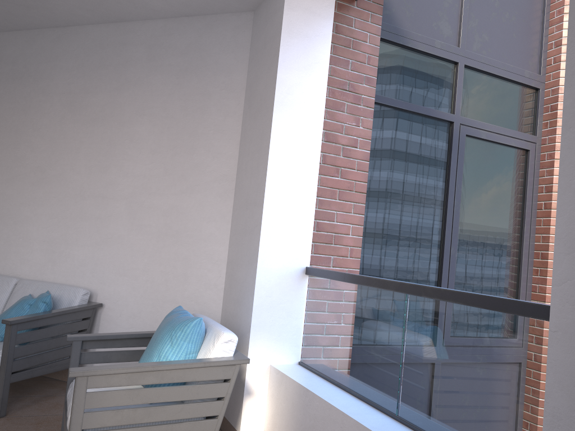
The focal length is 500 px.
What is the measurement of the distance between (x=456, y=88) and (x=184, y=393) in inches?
123

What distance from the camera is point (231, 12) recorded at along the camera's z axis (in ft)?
12.1

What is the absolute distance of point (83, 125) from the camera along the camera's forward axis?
408 cm

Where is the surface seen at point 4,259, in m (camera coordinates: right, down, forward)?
(-2.41, 0.37, 4.24)

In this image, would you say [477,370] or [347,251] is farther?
[347,251]

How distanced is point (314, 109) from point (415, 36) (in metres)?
1.30

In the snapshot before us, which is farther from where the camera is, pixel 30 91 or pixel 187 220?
pixel 30 91

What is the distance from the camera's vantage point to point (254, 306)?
296 centimetres

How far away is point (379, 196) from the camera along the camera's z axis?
372 cm

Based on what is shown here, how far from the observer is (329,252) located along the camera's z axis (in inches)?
125

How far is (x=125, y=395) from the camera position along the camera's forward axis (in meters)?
2.19

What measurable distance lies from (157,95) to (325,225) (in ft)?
5.69

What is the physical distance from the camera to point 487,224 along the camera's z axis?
164 inches

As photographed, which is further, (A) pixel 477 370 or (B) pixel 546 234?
(B) pixel 546 234

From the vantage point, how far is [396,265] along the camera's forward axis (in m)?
3.77

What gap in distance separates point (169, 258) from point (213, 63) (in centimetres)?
149

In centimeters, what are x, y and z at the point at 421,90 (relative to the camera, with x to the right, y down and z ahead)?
(105, -98, 390)

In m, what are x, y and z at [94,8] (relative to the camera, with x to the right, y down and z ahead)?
(-1.49, -1.60, 3.84)

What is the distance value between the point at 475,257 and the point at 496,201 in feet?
1.73

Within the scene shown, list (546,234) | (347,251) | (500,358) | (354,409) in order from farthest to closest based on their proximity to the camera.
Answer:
(546,234), (347,251), (354,409), (500,358)

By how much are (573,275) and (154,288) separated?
3051 millimetres

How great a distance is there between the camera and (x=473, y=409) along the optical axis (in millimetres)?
1817

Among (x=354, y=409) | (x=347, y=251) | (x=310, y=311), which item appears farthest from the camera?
(x=347, y=251)
